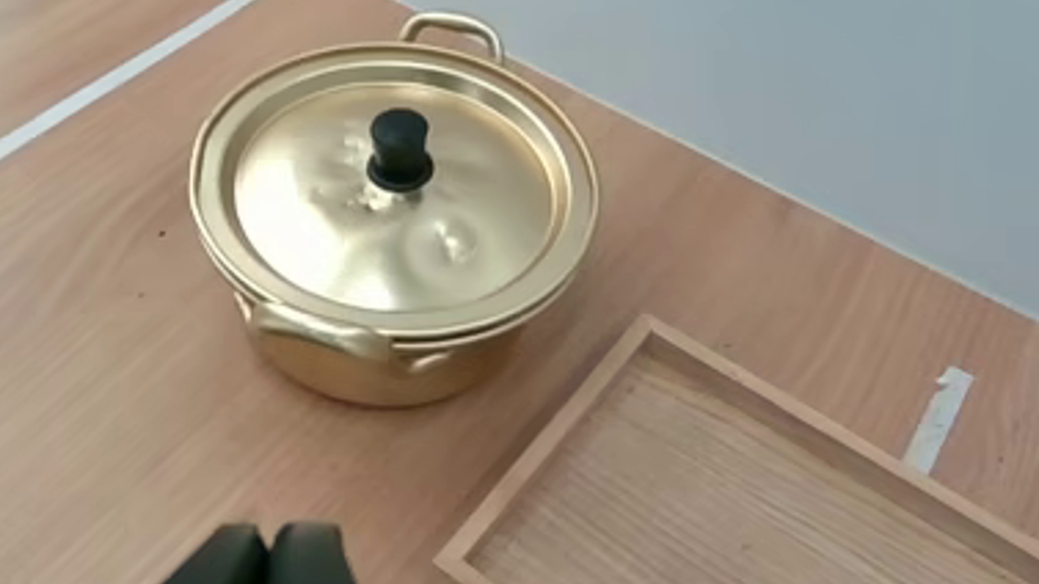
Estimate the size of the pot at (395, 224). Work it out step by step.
Actual size ~ 16.8 cm
Opposite edges: (322, 51), (485, 376)
Size in pixels = sqrt((485 - 322)**2 + (376 - 51)**2) = 364 px
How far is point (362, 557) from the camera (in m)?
0.412
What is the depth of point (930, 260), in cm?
54.5
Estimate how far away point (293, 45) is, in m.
0.632
